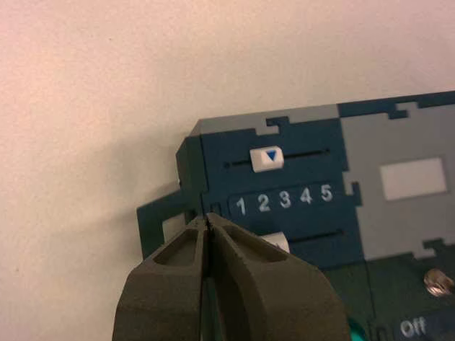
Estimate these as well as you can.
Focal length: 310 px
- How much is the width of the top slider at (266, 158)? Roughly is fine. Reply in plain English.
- Somewhere near 2 centimeters.
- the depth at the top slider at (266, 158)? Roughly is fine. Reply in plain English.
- About 19 centimeters.
